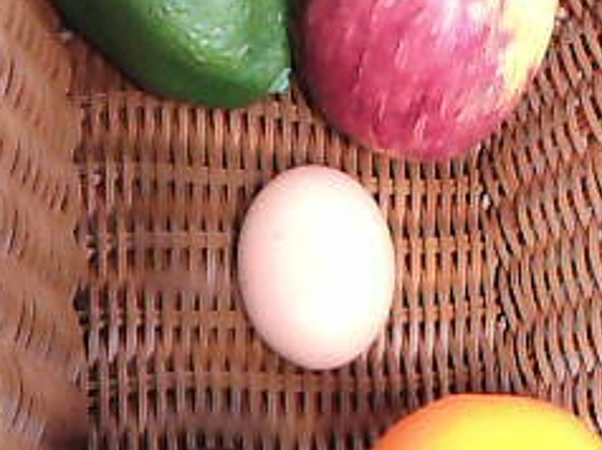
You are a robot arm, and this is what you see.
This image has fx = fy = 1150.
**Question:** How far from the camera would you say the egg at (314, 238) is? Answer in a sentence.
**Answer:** The z-distance from the camera to the egg at (314, 238) is 30.6 cm.

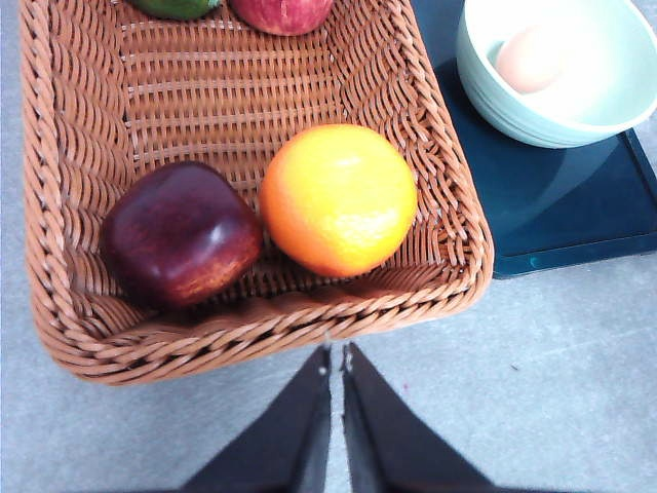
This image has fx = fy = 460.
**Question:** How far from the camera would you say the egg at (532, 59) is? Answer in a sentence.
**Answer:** The z-distance from the camera to the egg at (532, 59) is 34.7 cm.

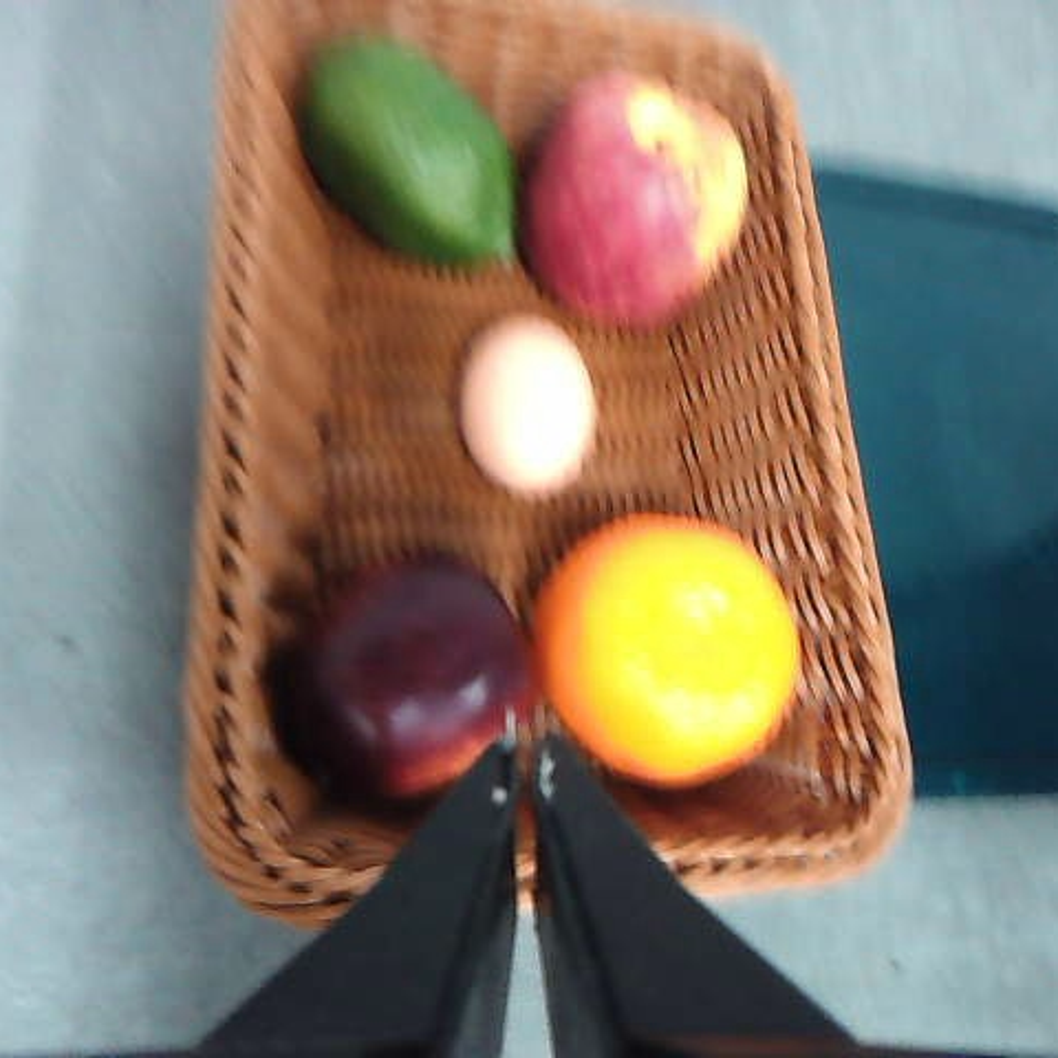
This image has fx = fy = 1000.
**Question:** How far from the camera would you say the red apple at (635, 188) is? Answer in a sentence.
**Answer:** The z-distance from the camera to the red apple at (635, 188) is 30.9 cm.

